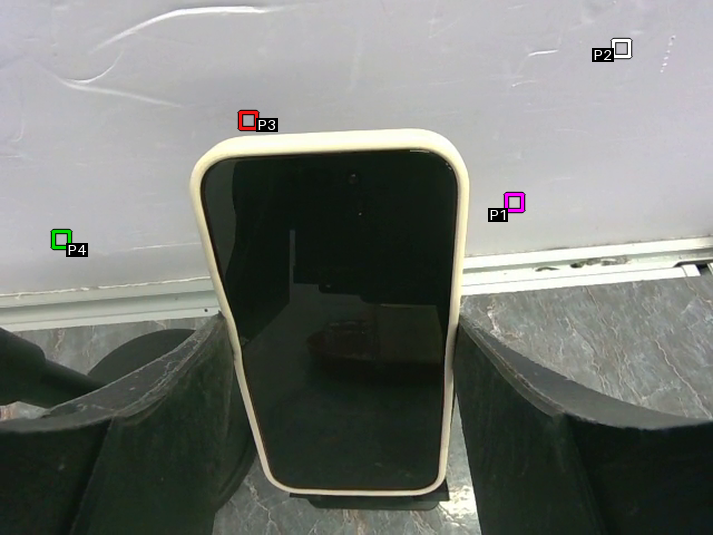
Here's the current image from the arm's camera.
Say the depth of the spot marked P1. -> 28.2cm
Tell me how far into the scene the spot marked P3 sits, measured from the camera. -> 21.5cm
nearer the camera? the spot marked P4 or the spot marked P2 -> The spot marked P2
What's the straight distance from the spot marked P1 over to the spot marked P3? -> 17.2cm
